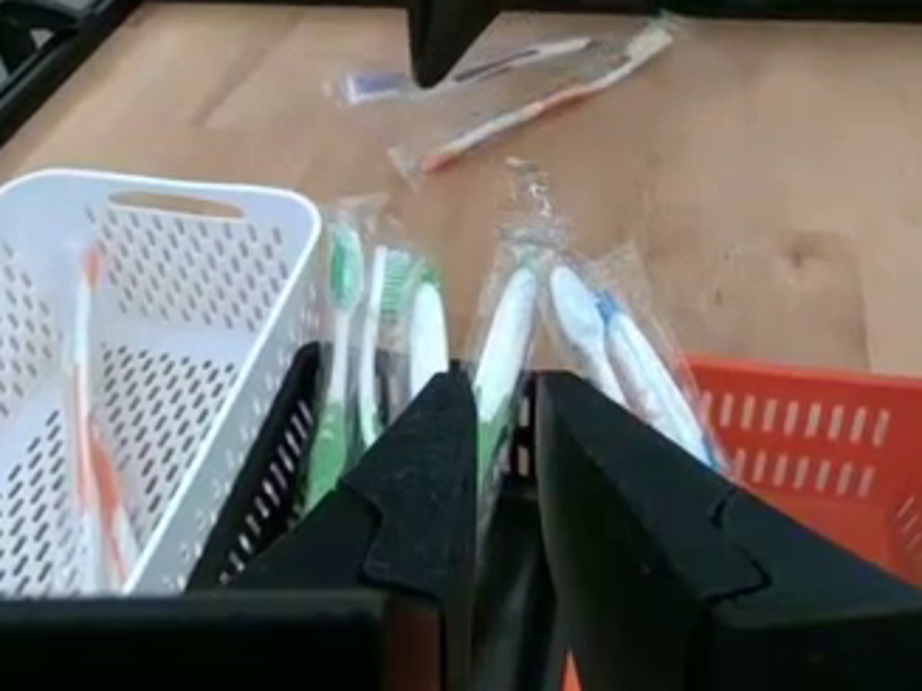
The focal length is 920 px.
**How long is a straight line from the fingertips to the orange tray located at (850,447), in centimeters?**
25

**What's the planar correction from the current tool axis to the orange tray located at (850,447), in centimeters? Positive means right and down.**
14, 11

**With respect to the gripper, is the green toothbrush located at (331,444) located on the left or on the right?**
left

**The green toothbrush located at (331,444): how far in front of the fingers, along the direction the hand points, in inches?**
7

